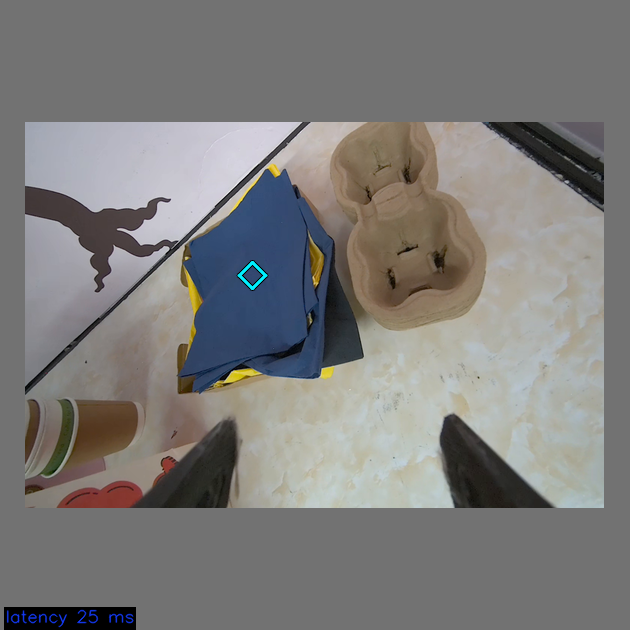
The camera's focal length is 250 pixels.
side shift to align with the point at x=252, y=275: left 10.6 cm
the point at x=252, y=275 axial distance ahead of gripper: 23.6 cm
